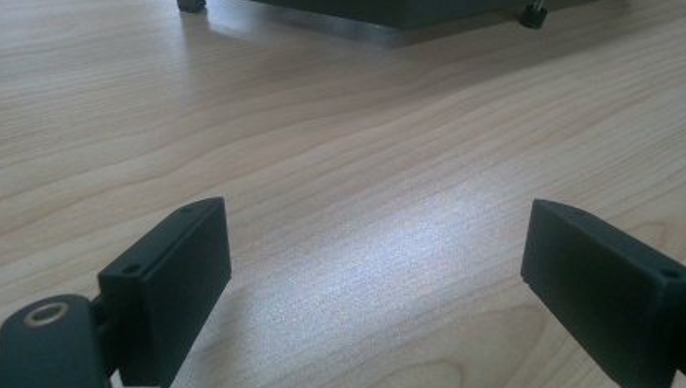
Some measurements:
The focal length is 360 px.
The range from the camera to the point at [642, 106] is 21.2 cm.
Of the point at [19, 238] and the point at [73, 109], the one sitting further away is the point at [73, 109].
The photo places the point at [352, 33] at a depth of 23.4 cm.
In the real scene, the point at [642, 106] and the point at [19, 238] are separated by 31.1 cm, point to point.
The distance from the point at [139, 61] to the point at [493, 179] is 19.3 cm.
